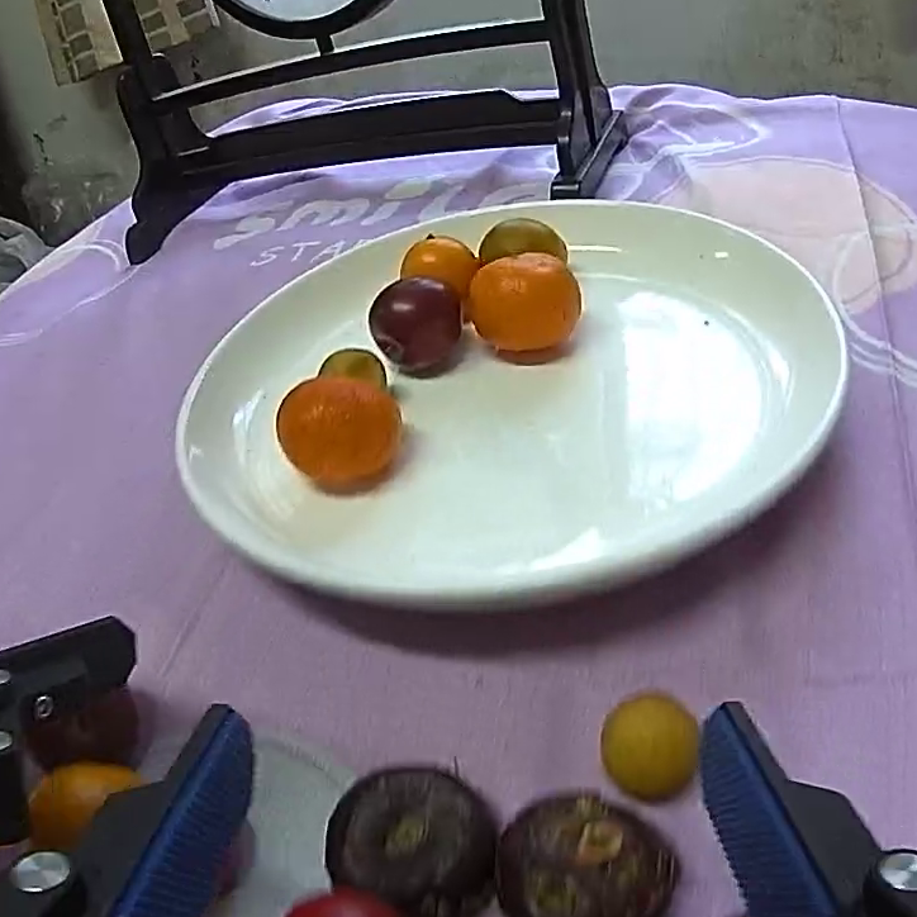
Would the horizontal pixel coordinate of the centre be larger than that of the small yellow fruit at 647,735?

no

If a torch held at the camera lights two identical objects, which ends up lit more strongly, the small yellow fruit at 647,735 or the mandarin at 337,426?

the small yellow fruit

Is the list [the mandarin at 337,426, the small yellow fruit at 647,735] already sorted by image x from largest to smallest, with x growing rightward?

no

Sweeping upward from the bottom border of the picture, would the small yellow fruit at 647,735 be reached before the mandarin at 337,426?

yes

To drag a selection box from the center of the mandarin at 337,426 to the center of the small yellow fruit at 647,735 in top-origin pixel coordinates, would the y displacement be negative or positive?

positive

